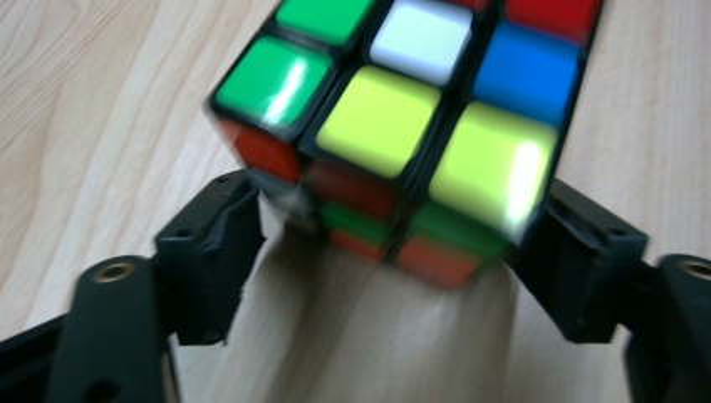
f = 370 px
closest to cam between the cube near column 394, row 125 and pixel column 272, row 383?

cube near column 394, row 125

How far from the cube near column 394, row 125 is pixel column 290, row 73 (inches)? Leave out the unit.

0.8

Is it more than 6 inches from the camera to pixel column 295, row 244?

No.

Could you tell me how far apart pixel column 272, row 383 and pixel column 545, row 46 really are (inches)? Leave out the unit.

3.9

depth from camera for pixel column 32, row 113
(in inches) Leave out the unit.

5.0

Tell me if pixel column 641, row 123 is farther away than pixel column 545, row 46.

Yes.

